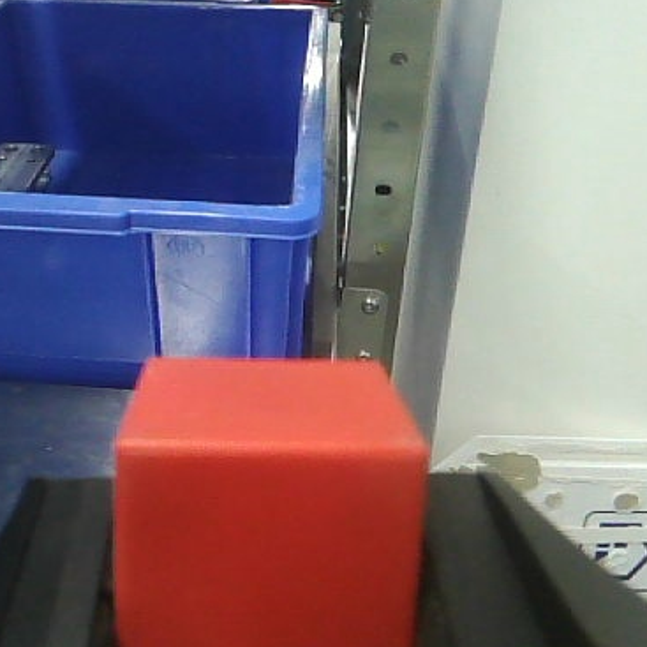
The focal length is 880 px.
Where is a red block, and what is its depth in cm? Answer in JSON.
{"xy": [270, 476], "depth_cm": 8.7}
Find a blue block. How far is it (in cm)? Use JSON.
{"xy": [164, 240], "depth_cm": 54.9}
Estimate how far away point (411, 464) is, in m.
0.09
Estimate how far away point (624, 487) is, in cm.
86.1
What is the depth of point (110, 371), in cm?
61.6
